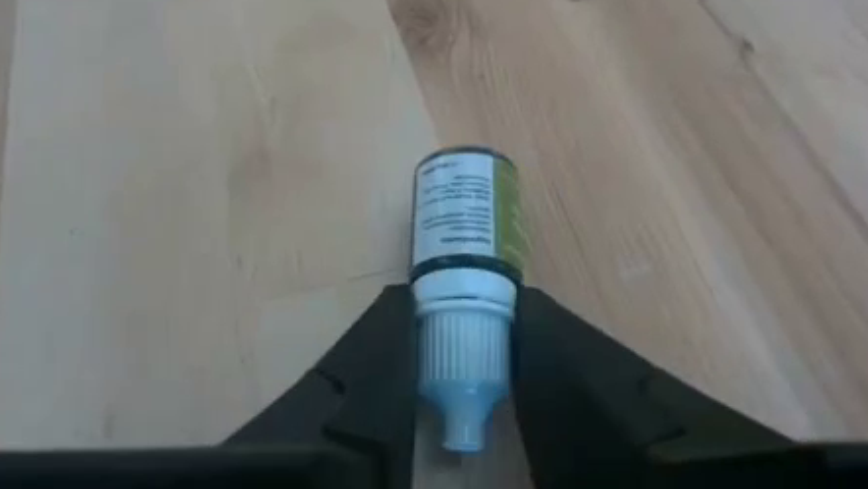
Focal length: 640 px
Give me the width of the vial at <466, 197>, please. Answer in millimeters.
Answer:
15
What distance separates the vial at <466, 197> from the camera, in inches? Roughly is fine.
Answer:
4
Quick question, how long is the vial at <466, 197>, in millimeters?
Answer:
49
